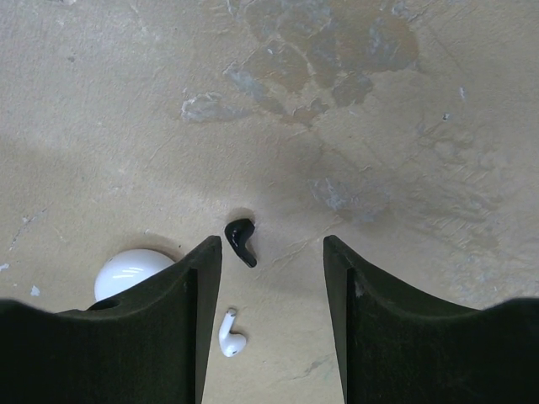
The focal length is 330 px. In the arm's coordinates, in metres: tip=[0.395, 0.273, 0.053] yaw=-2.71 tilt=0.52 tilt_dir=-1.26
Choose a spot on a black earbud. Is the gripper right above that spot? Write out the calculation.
Black earbud: at (238, 231)
Going straight down, the gripper lands at: (268, 210)
Gap right in the image ≈ -0.017 m
Gap up in the image ≈ -0.008 m
Image right, in the arm's axes = (cos(yaw), sin(yaw)) = (cos(-2.71), sin(-2.71)) = (-0.908, -0.418)
Image up, in the arm's axes = (-sin(yaw), cos(yaw)) = (0.418, -0.908)
Move = gap right × image right + gap up × image up = -0.017 × (-0.908, -0.418) + (-0.008) × (0.418, -0.908) = (0.012, 0.014) m
Goal = tip + move = (0.395, 0.273) + (0.012, 0.014) = (0.407, 0.287) m
Distance to move = √(0.012² + 0.014²) = 0.018 m
Lined up (within 0.02 m)? 0.018 < 0.02, so yes
